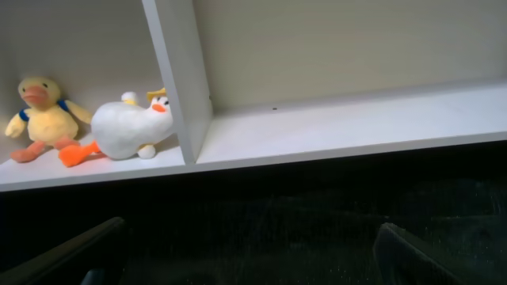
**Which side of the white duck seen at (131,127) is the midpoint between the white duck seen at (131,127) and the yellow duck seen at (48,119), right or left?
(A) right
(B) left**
(B) left

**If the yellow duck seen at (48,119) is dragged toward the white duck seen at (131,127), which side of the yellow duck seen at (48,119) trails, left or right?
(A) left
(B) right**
(A) left

